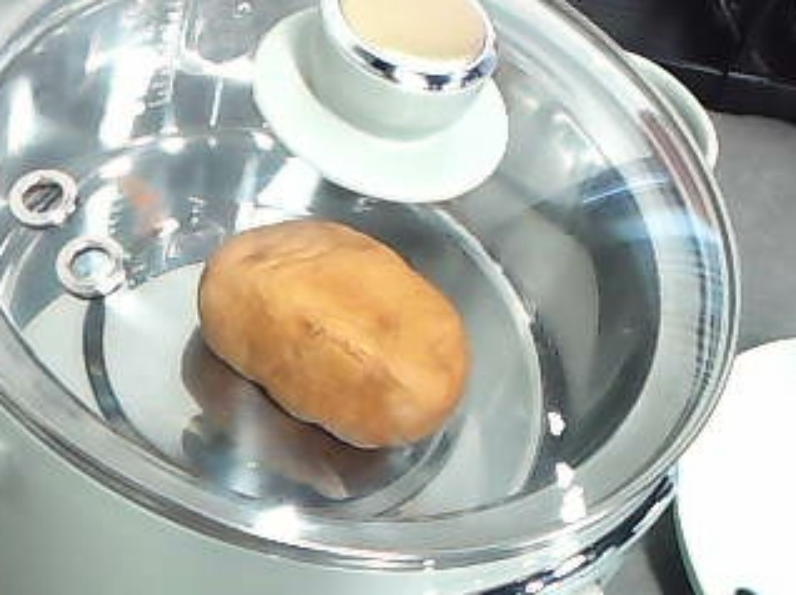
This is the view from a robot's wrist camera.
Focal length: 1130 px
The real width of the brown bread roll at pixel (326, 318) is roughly 0.060 m.
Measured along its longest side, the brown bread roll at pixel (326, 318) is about 0.090 m.
